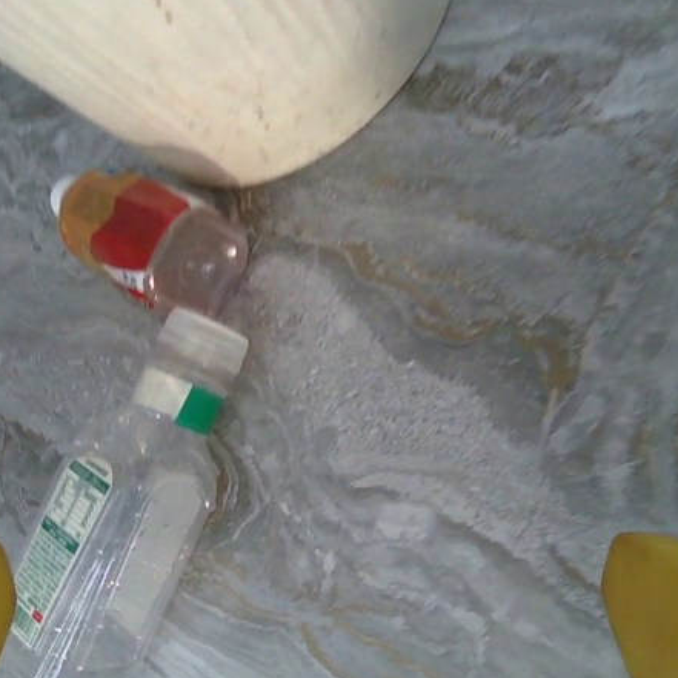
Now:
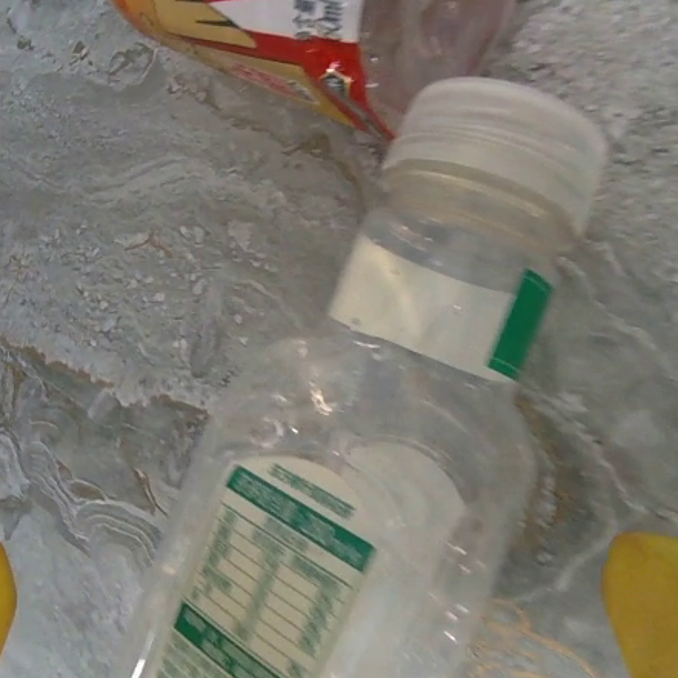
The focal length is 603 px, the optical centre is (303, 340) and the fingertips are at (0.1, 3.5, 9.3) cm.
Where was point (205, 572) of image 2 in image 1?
[55, 502]
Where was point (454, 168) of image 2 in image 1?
[176, 345]
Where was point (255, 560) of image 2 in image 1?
[72, 494]
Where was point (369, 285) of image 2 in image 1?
[146, 389]
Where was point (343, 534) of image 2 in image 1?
[102, 482]
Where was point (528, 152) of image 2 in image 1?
[202, 343]
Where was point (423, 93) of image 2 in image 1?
[172, 312]
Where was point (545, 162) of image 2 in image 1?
[209, 347]
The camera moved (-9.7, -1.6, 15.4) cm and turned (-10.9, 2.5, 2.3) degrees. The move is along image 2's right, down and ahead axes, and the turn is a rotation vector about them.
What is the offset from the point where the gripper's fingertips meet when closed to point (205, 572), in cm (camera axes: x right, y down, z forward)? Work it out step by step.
Match in image 1: (55, 502)
Lens distortion: small
Corrected for the turn = (55, 502) rotated by (10.9, -2.5, -2.3) degrees = (37, 396)
Disparity in y = 396 - 572 = -176 px
Pixels from centre = 396 - 340 = 56 px
Depth = (focal length * move down - pixels from centre * move ahead) / disparity = (603 * (-1.6) - 56 * 15.4) / (-176) = (-964.8 - 862.4) / (-176) = -1827.2 / (-176) = 10.4 cm
Right of the camera = (x - centre x) * depth / focal length = (205 - 303) * 10.4 / 603 = -1.7 cm
Down from the camera = (y - centre y) * depth / focal length = (572 - 340) * 10.4 / 603 = 4.0 cm
From the fingertips = (right, down, depth) - fingertips = (-1.7, 4.0, 10.4) - (0.1, 3.5, 9.3) = (-1.8, 0.5, 1.1) cm
Between the fingers? maybe
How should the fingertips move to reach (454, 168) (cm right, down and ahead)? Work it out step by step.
Match in image 1: (176, 345)
Lens distortion: small
Corrected for the turn = (176, 345) rotated by (10.9, -2.5, -2.3) degrees = (144, 234)
Disparity in x = 144 - 454 = -310 px
Pixels from centre = 144 - 303 = -159 px
Depth = (focal length * move right - pixels from centre * move ahead) / disparity = (603 * (-9.7) - (-159) * 15.4) / (-310) = (-5849.1 - (-2448.6)) / (-310) = -3400.5 / (-310) = 11.0 cm
Right of the camera = (x - centre x) * depth / focal length = (454 - 303) * 11.0 / 603 = 2.8 cm
Down from the camera = (y - centre y) * depth / focal length = (168 - 340) * 11.0 / 603 = -3.1 cm
From the fingertips = (right, down, depth) - fingertips = (2.8, -3.1, 11.0) - (0.1, 3.5, 9.3) = (2.7, -6.6, 1.7) cm
Between the fingers? no
